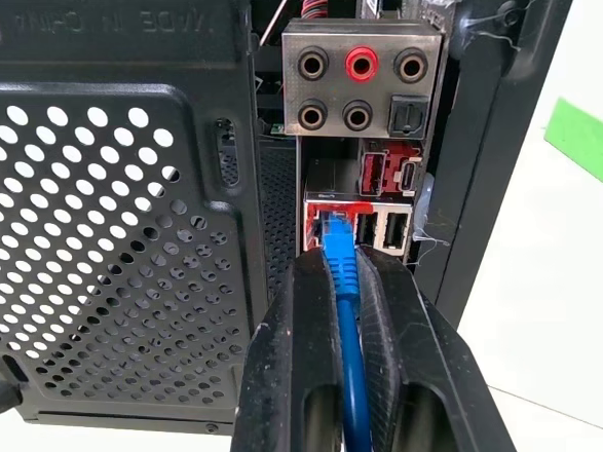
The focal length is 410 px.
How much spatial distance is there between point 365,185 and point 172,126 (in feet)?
0.187

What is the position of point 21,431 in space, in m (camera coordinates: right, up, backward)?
(-0.137, -0.101, -0.195)

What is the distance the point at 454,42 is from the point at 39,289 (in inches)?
5.84

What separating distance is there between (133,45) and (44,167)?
45 mm

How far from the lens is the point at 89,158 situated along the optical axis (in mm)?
105

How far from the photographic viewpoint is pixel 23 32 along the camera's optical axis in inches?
3.41

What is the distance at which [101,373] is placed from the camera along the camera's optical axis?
0.165 meters

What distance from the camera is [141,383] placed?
6.67 inches

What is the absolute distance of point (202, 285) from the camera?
134mm

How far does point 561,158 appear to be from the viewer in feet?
1.508

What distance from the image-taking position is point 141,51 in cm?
8.9

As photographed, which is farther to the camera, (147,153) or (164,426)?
(164,426)

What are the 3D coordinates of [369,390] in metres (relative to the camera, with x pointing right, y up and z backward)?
(0.012, -0.029, -0.071)

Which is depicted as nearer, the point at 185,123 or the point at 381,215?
the point at 185,123

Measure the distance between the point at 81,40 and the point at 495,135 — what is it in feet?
0.333

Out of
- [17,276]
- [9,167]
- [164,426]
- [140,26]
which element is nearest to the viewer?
[140,26]

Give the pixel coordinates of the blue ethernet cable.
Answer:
[343,270]

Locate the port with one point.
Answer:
[316,227]

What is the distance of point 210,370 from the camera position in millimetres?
162
